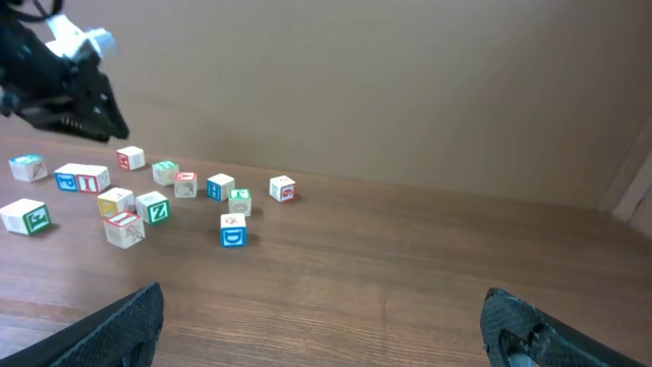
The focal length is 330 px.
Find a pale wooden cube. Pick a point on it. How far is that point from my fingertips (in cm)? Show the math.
Where the fingertips would meet: pixel (322, 303), depth ≈ 9.5 cm
Pale wooden cube: pixel (123, 225), depth ≈ 37.1 cm
Forward = object depth − fingertip depth = 37.1 − 9.5 = 27.6 cm
Right of the fingertips ≈ -22.5 cm
Down from the fingertips ≈ 1.4 cm
Distance = √(forward² + right² + down²) = √(27.6² + (-22.5)² + 1.4²) = 35.6 cm
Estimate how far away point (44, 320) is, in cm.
28.6
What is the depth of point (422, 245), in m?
0.447
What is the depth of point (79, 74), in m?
0.326
